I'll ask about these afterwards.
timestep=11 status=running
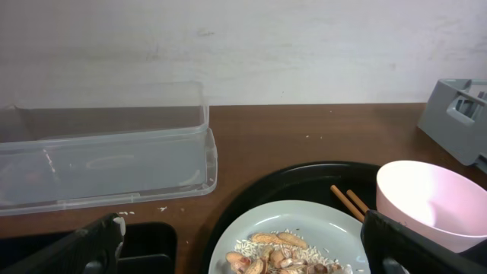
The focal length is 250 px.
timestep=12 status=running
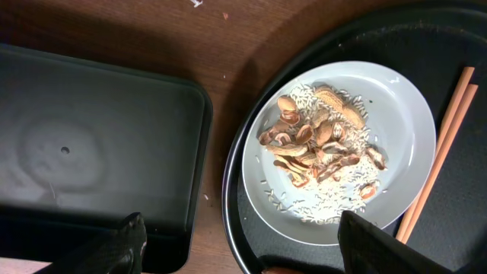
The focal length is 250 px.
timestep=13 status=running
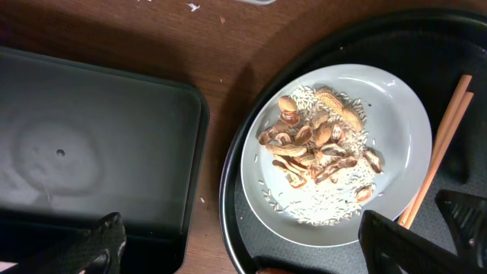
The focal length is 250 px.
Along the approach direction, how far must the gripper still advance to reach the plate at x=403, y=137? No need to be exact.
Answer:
0.15 m
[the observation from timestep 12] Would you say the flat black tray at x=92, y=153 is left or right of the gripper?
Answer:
left
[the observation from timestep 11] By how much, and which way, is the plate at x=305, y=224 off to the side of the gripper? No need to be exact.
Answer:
0.07 m right
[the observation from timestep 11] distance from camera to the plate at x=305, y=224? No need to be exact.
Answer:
0.30 m
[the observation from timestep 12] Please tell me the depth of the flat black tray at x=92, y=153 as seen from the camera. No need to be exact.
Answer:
0.24 m
